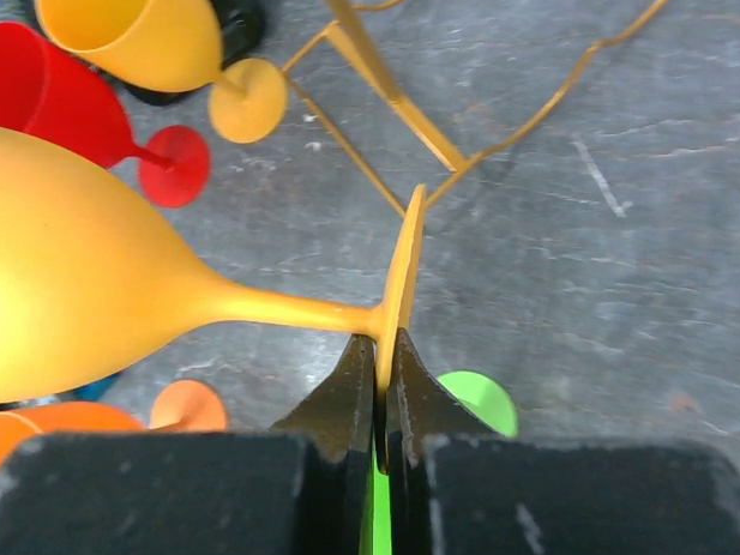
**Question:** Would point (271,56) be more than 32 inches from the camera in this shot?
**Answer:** No.

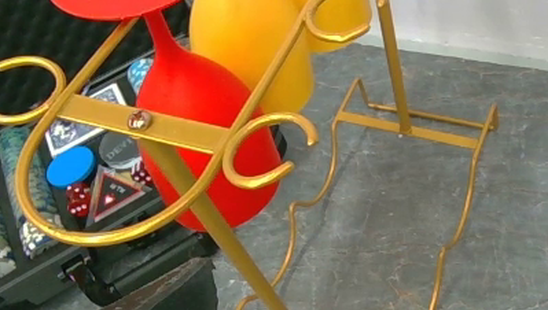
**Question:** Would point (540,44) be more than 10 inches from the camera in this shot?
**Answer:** Yes.

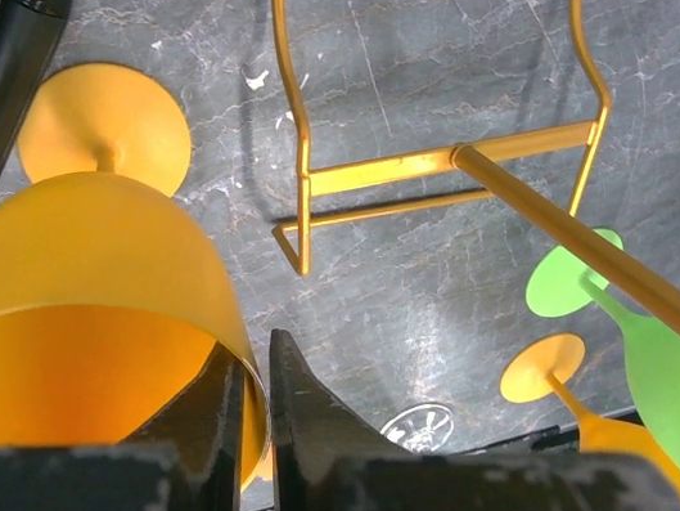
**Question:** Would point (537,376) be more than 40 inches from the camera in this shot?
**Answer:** No.

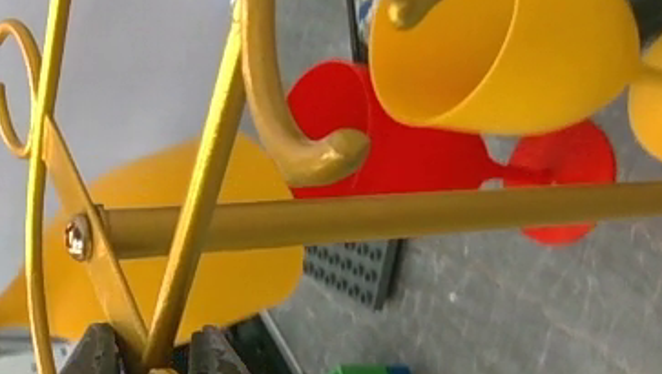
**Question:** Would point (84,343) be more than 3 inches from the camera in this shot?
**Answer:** Yes.

